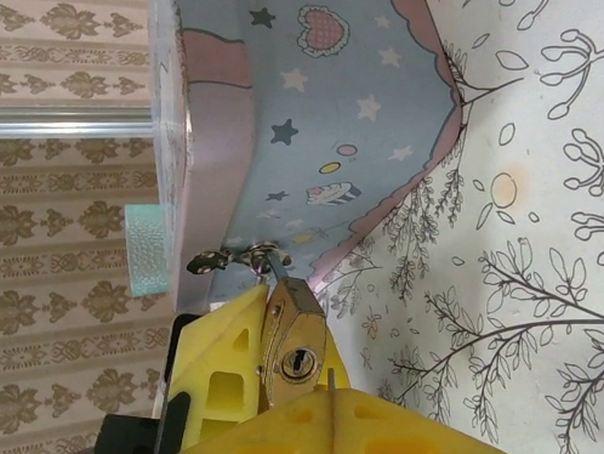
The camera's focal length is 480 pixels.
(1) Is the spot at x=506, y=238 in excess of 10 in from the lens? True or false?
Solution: False
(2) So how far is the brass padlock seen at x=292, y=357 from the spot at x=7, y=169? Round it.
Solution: 34 in
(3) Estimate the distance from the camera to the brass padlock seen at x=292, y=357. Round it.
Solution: 5 in
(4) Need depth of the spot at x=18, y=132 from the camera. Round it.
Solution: 32 in
